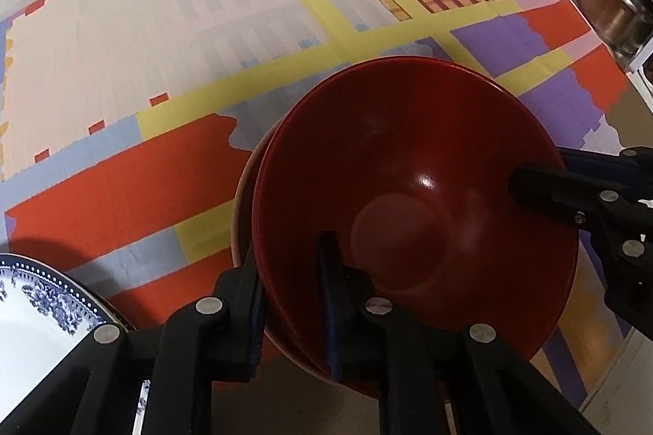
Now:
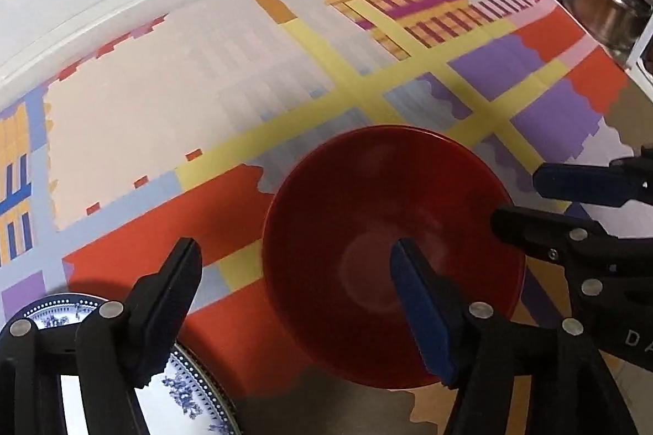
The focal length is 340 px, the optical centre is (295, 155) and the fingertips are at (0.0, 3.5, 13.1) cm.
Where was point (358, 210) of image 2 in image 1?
[361, 165]
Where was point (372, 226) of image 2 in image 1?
[377, 185]
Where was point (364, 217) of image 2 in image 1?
[368, 173]
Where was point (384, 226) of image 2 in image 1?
[389, 185]
